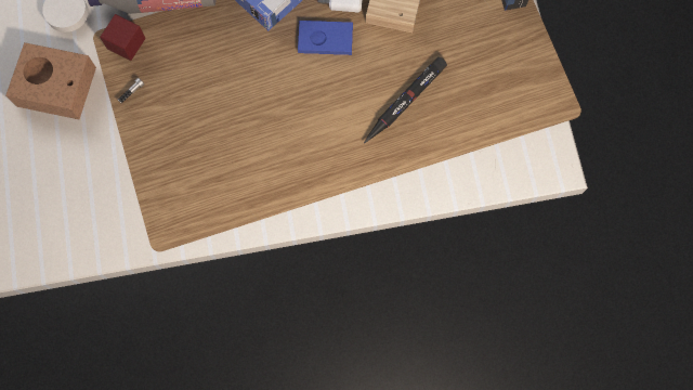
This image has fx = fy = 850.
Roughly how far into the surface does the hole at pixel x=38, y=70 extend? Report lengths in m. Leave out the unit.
0.02
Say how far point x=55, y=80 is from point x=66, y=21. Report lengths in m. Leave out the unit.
0.09
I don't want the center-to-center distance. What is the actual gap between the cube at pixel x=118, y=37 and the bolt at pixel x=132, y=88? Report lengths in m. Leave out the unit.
0.03
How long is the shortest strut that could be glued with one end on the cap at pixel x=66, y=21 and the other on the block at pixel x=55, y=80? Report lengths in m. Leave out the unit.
0.04
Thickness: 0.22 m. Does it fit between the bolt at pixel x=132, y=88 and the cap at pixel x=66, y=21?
No.
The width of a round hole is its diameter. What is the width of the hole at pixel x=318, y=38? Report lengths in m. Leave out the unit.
0.02
